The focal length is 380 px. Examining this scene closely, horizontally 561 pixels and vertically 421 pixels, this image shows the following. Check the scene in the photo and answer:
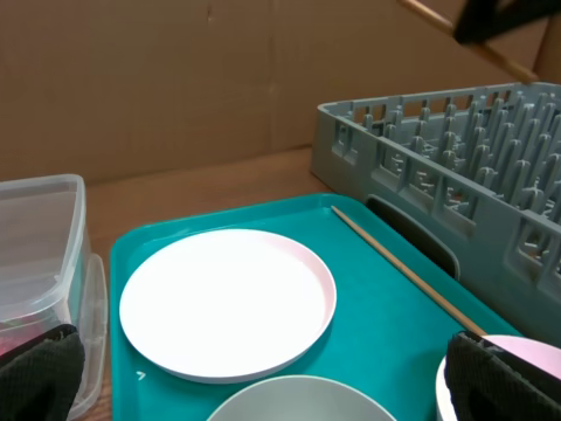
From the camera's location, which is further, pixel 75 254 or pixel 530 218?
pixel 530 218

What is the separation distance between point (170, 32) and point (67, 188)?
0.972ft

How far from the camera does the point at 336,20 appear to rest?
0.620m

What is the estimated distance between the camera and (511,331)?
306mm

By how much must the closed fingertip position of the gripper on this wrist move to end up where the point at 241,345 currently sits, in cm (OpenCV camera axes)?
(-2.7, 7.3, 20.5)

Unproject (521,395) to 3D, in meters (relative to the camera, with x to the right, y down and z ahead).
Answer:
(0.044, 0.034, 0.070)

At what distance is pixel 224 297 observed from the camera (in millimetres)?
348

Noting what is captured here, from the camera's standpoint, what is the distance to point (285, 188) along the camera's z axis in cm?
55.7

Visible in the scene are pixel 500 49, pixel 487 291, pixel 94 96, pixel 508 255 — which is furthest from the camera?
pixel 500 49

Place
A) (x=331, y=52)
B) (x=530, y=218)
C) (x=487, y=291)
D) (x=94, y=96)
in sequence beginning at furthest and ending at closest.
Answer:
(x=331, y=52) → (x=94, y=96) → (x=487, y=291) → (x=530, y=218)

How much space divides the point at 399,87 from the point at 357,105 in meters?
0.185

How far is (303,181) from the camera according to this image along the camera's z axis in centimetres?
58.2

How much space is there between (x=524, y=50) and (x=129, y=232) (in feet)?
2.975

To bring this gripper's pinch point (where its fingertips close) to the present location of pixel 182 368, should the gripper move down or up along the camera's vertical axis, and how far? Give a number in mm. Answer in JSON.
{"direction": "down", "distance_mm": 78}

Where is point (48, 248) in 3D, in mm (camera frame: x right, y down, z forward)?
(-229, 38, 364)

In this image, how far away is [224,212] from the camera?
46.1 cm

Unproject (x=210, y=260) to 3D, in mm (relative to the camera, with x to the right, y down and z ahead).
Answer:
(-73, 51, 391)

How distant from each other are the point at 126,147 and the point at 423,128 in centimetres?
48.6

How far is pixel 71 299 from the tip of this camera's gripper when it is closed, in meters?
0.181

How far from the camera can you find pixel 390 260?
401 mm

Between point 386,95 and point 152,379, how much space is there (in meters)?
0.643

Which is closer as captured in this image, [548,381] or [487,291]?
[548,381]

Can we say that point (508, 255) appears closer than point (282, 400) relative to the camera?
No

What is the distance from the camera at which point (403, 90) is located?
29.34 inches

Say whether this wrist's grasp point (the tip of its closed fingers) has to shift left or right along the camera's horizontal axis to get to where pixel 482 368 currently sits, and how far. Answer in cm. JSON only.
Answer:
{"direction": "right", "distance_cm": 4.8}

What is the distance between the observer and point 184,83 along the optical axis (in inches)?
22.04

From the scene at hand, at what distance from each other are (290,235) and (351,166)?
0.448 feet
